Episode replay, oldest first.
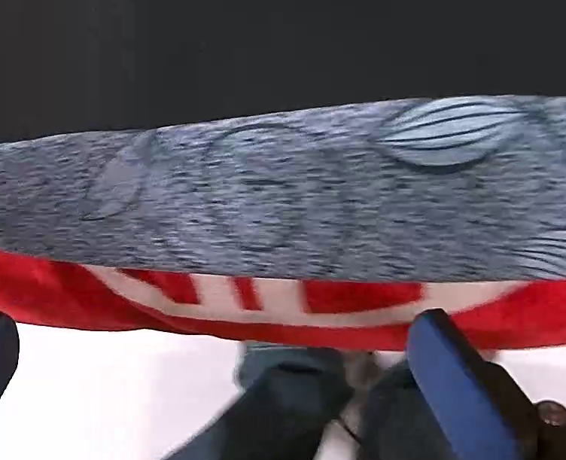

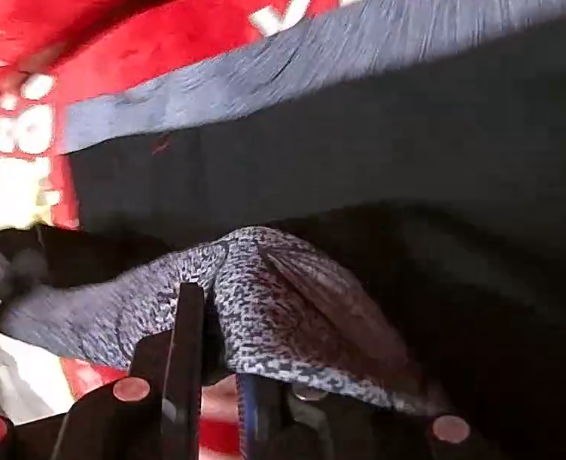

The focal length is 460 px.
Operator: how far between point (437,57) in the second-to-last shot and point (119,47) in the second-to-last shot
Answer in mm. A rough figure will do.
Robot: 105 mm.
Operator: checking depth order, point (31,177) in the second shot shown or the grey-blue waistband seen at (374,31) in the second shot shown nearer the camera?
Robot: The grey-blue waistband seen at (374,31) in the second shot shown.
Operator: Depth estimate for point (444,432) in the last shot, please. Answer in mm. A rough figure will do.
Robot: 71 mm.
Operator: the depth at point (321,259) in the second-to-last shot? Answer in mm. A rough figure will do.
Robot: 147 mm.
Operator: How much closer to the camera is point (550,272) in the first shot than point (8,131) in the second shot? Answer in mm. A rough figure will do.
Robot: 436 mm.
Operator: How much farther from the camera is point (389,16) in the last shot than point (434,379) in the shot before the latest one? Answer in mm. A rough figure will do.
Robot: 71 mm.
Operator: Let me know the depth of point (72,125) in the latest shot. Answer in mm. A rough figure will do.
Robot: 389 mm.
